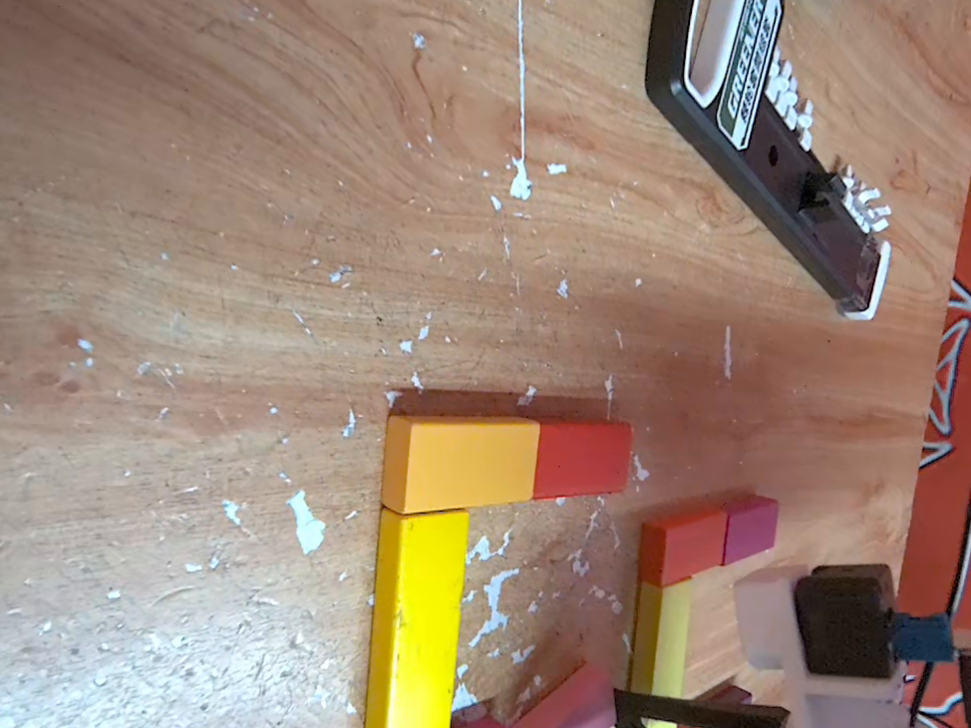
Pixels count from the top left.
Prompt: Is the red block at column 582, row 448's width bigger than 1 centimetre? Return a boolean.
Response: true

Prompt: Which sits further from the lens, the red block at column 582, row 448 or the yellow block at column 423, row 544?
Response: the red block

Prompt: What distance is there between the red block at column 582, row 448 and the yellow block at column 423, row 544 in cm?
Response: 8.3 centimetres

